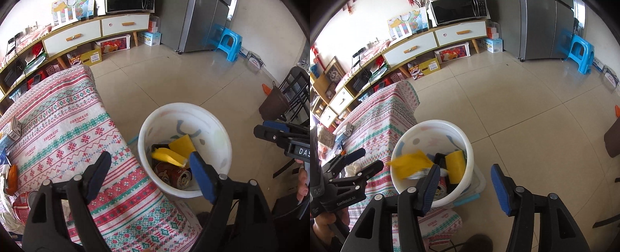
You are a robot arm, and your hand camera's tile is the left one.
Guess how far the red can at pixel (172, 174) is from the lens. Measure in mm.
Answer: 251
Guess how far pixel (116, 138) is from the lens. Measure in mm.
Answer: 191
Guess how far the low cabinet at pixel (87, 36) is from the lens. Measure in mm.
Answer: 681
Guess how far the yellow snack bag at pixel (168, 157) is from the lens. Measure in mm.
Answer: 266
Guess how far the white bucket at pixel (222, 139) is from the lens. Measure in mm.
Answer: 221
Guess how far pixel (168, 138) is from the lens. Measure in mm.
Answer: 359
